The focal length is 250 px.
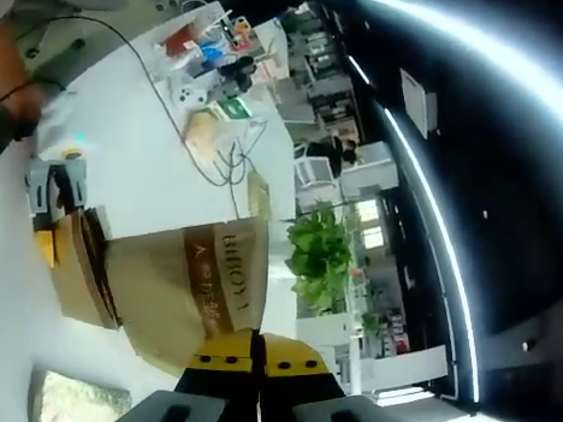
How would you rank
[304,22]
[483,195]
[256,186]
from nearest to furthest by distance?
1. [256,186]
2. [483,195]
3. [304,22]

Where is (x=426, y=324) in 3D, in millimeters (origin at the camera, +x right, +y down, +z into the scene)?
(3248, 2499, 4632)

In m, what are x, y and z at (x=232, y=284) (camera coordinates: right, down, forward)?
(-0.023, 0.035, 0.118)

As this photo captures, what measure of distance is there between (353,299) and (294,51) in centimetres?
561.1

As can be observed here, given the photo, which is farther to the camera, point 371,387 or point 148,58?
point 371,387

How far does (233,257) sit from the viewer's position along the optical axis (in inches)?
4.69

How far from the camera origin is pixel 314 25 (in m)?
4.950

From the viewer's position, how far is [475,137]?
7.567 feet

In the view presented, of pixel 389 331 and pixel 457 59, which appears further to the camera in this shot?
pixel 389 331

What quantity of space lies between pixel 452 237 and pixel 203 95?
157.88 inches

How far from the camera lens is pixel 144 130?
0.482 meters

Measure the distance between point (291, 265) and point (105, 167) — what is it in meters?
0.649

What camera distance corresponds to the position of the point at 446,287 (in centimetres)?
380.4

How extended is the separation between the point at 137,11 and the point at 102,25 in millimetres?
554

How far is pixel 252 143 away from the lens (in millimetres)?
1069

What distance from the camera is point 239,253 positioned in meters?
0.120

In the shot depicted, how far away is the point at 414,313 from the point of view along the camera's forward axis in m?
4.869
